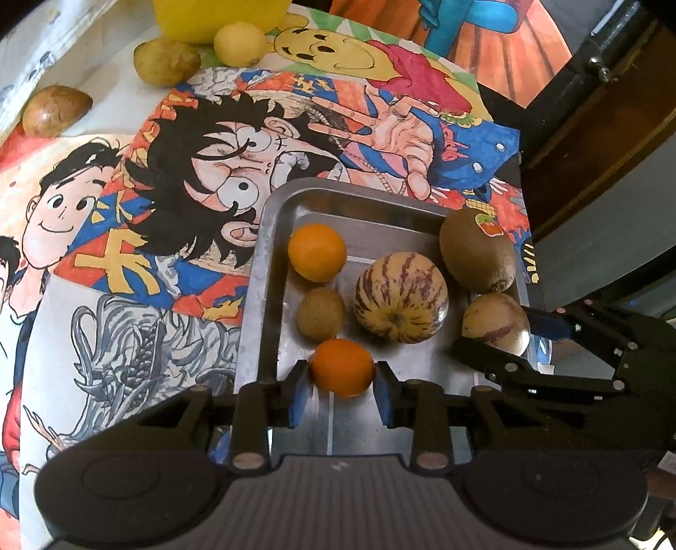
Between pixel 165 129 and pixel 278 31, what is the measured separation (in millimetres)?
265

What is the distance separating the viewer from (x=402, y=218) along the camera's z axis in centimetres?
22.2

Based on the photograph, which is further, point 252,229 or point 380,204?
point 380,204

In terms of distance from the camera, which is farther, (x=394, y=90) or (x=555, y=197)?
(x=555, y=197)

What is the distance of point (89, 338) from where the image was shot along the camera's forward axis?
0.432 feet

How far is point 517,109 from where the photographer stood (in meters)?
0.683

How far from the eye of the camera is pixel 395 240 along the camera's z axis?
219 millimetres

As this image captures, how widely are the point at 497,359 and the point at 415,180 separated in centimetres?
16.8

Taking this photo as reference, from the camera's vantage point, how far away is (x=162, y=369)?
0.144m

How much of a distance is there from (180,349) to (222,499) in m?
0.123

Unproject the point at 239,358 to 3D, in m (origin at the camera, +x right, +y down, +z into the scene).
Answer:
(-0.051, 0.033, 0.150)

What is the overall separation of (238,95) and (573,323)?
1.091 ft

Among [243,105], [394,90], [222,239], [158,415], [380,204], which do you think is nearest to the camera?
[158,415]

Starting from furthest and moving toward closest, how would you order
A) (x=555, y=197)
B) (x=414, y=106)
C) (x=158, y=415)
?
(x=555, y=197) > (x=414, y=106) > (x=158, y=415)

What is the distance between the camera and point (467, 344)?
17.9 cm

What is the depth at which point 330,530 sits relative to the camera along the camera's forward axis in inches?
1.64

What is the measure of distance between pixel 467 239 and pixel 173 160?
216 mm

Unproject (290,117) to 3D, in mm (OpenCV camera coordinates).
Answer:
(-45, -158, 248)

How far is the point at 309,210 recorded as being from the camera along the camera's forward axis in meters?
0.207

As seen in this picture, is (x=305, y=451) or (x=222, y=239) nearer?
(x=305, y=451)

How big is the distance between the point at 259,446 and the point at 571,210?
2.940ft

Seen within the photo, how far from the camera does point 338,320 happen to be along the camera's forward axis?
0.166 metres

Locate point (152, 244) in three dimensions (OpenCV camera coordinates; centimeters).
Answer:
(-11.7, -3.0, 16.9)
